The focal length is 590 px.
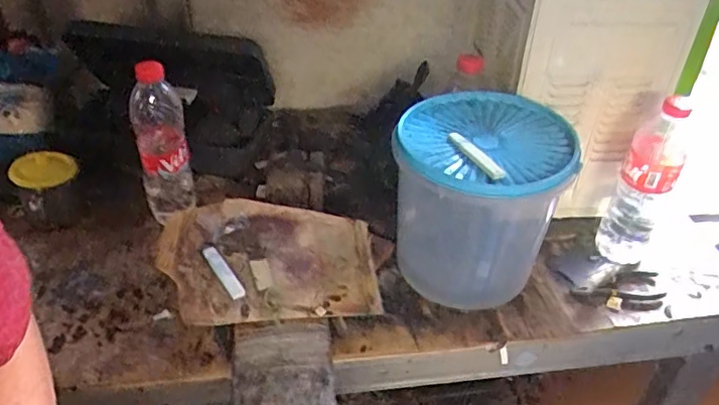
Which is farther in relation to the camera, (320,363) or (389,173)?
(389,173)

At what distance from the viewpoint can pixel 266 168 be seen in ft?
2.850

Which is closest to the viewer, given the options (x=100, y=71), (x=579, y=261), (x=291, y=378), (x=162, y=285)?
(x=291, y=378)

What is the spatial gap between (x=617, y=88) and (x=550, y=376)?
1.064 m

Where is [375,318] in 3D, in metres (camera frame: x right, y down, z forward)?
(0.018, 0.132, 0.672)

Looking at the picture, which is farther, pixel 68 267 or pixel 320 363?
pixel 68 267

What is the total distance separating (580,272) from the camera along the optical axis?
0.768 meters

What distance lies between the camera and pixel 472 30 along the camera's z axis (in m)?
0.938

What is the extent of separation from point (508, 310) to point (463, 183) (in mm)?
194

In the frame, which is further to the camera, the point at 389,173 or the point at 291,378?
the point at 389,173

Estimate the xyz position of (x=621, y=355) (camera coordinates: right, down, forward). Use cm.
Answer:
(33.1, 19.3, 75.0)

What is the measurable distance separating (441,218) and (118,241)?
41.9 cm

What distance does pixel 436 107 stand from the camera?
68.2cm

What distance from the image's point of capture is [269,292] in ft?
2.047

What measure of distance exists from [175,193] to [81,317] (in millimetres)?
200

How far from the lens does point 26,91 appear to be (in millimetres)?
850

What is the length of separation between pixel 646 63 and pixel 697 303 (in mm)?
301

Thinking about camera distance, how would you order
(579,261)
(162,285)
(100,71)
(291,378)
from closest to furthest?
(291,378)
(162,285)
(579,261)
(100,71)

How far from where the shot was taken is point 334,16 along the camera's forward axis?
100.1cm

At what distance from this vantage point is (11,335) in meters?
0.325

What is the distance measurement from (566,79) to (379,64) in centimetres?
44.2

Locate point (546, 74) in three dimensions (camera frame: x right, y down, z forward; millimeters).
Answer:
(230, -158, 731)

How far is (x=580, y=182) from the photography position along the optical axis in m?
0.816
